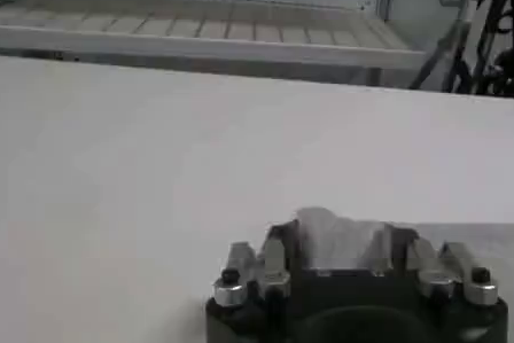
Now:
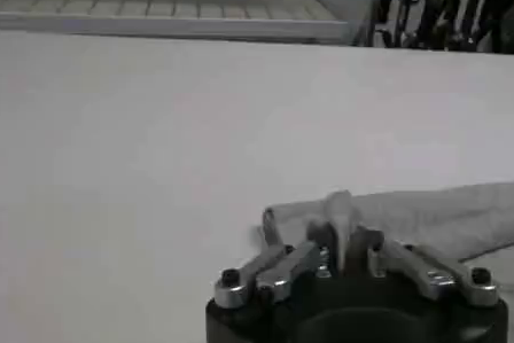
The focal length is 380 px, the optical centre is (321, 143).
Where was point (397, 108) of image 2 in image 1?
out of view
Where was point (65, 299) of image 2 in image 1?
out of view
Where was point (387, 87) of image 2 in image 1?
[506, 165]
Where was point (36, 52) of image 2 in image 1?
[45, 89]
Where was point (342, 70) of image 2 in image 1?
[437, 132]
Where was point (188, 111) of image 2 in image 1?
[220, 203]
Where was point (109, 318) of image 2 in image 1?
out of view
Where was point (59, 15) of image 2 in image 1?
[104, 33]
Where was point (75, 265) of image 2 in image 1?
out of view
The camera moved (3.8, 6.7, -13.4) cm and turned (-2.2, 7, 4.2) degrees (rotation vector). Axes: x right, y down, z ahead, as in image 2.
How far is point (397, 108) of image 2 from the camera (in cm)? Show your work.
Match in image 1: out of view, so can't triangulate
Estimated depth ≈ 43.6 cm
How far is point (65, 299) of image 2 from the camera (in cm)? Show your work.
Match in image 1: out of view, so can't triangulate
Estimated depth ≈ 19.2 cm
